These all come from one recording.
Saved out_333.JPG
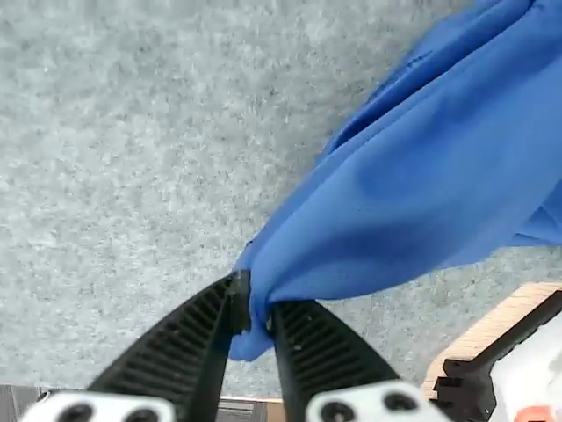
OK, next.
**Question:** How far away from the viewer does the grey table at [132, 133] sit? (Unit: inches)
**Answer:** 6 inches from the camera.

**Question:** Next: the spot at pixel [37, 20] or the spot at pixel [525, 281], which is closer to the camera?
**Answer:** The closer one is the spot at pixel [37, 20].

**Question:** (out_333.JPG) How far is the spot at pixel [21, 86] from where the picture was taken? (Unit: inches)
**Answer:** Close to 6 inches.

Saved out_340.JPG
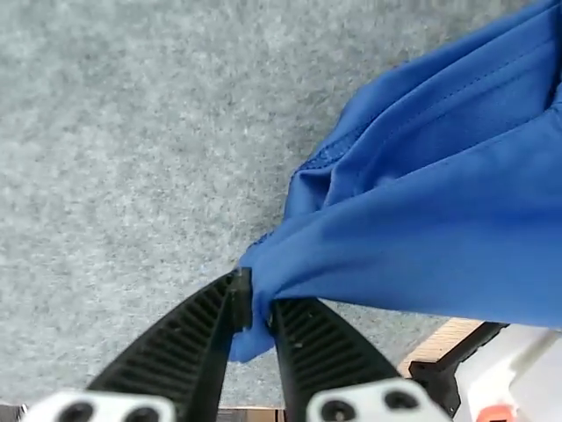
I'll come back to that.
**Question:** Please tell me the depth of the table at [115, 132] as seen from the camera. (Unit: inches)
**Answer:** Somewhere near 6 inches.

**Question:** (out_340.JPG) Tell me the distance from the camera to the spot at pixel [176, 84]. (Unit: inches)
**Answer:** The depth is 6 inches.

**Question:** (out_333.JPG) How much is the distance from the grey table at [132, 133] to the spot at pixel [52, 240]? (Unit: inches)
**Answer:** It's about 3 inches.

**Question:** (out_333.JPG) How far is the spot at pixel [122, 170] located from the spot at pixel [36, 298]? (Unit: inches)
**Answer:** Best guess: 3 inches.

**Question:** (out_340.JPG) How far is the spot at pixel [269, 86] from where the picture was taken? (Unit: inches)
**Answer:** Maybe 6 inches.

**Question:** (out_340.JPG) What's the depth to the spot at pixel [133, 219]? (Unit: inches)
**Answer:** 7 inches from the camera.

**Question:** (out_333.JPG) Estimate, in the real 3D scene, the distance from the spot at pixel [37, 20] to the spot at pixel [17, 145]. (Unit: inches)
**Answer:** I'd say 2 inches.

